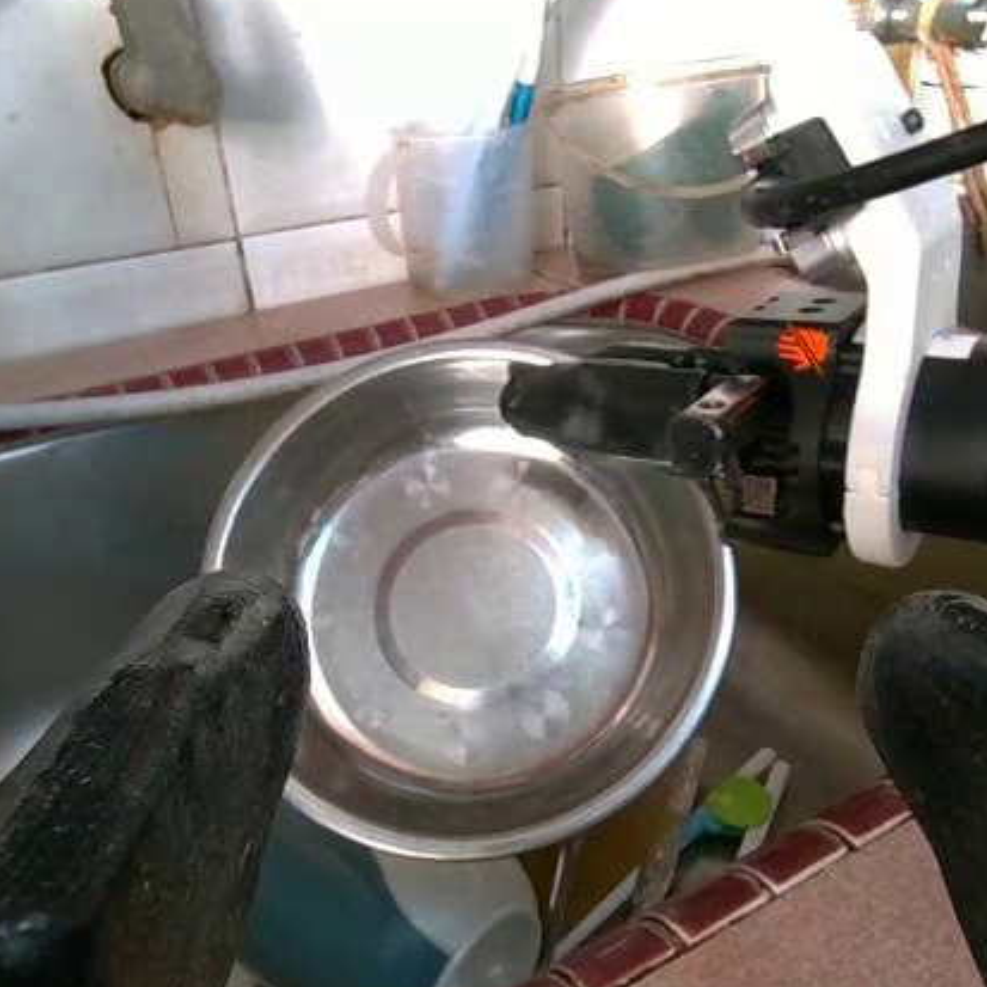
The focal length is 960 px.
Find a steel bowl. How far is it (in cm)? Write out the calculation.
Pixel: (519, 603)
Edges: (392, 353), (566, 837)
Size in pixels = sqrt((566 - 392)^2 + (837 - 353)^2) = 514 px
True size ≈ 14.4 cm
Depth = focal length * true size / size in pixels = 960 * 14.4 / 514 = 26.9 cm
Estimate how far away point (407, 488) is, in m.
0.293
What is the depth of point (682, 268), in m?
0.489
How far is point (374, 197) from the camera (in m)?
0.507
